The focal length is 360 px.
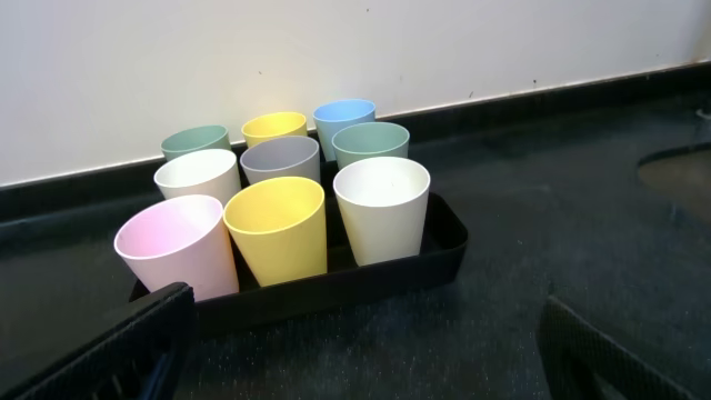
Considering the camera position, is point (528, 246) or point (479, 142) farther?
point (479, 142)

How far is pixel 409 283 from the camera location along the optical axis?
296mm

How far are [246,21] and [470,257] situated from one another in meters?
0.38

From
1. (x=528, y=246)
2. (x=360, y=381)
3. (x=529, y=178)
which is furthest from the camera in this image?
(x=529, y=178)

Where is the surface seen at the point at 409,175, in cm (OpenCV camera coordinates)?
(5.6, -2.3, 32.4)

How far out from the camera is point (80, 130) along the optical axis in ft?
1.57

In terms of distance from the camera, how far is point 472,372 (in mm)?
236

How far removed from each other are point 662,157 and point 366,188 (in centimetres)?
39.1

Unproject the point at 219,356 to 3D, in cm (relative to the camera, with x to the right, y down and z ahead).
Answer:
(-9.7, 11.8, 27.2)

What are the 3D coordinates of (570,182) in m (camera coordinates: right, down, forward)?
(0.256, -0.021, 0.411)

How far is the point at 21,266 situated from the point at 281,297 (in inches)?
13.51

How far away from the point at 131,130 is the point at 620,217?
589mm

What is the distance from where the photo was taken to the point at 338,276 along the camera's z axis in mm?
276

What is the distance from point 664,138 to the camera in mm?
476

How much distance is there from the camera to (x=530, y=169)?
448mm

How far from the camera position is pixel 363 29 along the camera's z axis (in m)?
0.47

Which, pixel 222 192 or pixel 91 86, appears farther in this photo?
pixel 91 86

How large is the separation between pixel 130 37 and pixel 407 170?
1.232ft

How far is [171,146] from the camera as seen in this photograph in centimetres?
44.4

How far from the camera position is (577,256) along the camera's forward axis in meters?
0.31

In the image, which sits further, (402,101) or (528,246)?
(402,101)

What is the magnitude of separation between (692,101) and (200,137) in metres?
0.75

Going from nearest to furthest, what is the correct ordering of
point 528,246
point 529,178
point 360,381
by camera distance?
point 360,381
point 528,246
point 529,178
